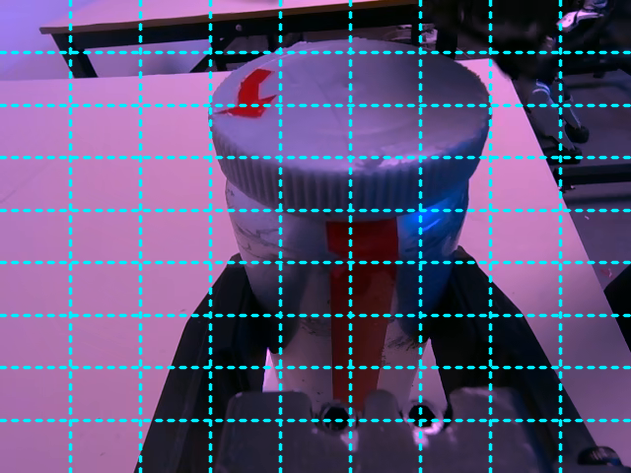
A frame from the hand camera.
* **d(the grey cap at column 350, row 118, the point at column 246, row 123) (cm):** 2.1
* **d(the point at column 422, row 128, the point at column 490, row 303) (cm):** 4.7
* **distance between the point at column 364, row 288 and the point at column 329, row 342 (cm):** 2.2
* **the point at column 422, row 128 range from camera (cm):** 7.3
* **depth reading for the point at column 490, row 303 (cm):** 9.2
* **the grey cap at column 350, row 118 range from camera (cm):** 7.7
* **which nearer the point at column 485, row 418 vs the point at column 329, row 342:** point at column 485, row 418
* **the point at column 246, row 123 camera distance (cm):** 7.4
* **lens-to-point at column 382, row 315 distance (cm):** 9.1
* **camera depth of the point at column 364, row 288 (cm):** 8.5
